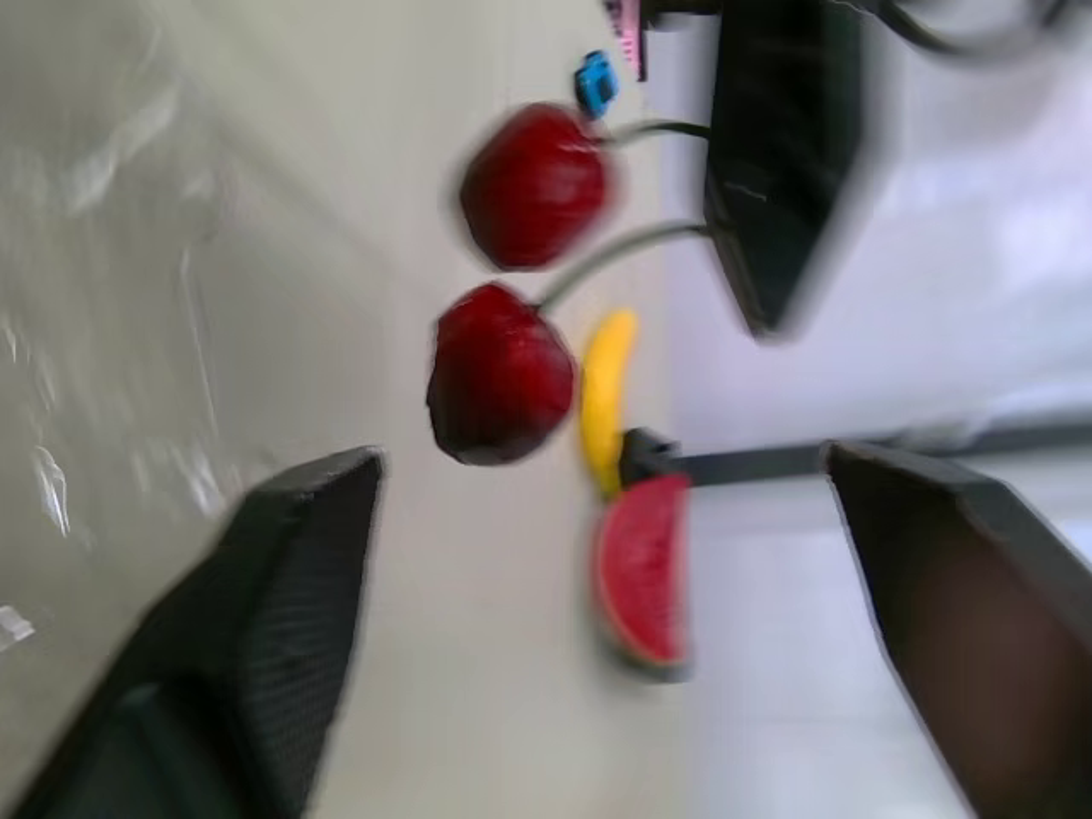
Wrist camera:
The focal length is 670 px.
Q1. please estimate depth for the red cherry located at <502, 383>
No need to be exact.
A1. 10 centimetres

